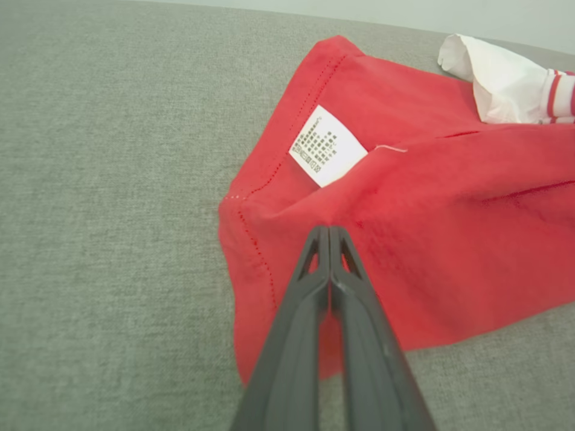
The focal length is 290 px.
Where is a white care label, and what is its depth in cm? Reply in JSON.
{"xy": [327, 146], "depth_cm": 13.5}
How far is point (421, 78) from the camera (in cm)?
21.8
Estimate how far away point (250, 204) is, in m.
0.131
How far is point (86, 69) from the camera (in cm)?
17.9
